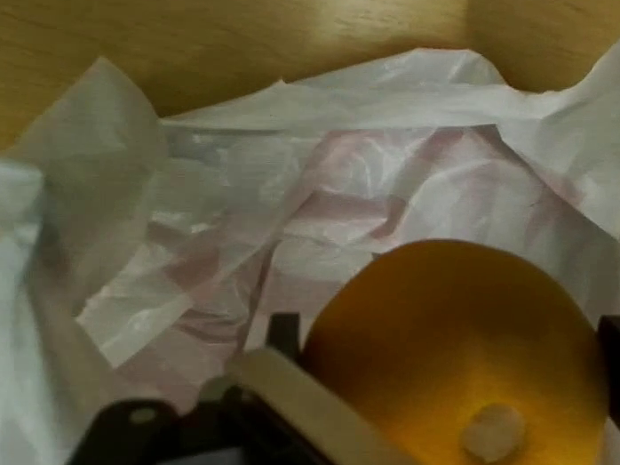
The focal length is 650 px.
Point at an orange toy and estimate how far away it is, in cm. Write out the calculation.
Position in the image: (451, 335)
Edge pixels: (363, 270), (596, 462)
Size in pixels = sqrt((596 - 363)^2 + (462 - 270)^2) = 302 px
Real size ≈ 6.6 cm
Depth = focal length * real size / size in pixels = 650 * 6.6 / 302 = 14.2 cm
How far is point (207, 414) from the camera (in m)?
0.12
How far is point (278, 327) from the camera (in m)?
0.15
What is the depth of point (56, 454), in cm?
16.7
